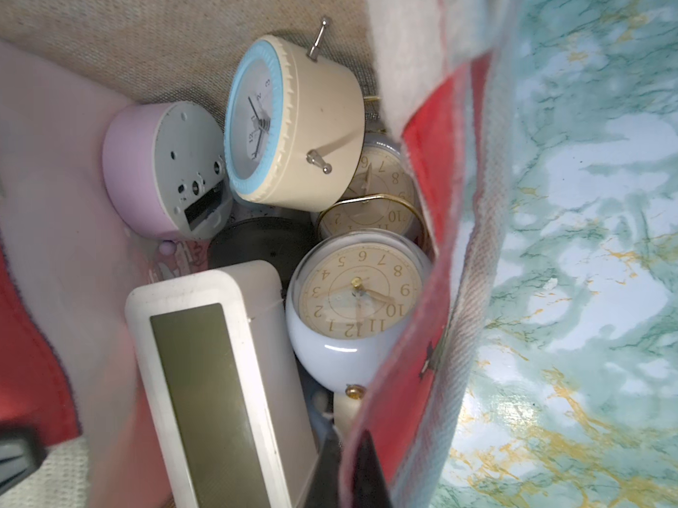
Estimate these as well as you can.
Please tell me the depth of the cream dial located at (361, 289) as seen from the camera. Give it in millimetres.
173 millimetres.
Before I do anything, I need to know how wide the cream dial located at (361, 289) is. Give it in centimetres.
6.5 centimetres.
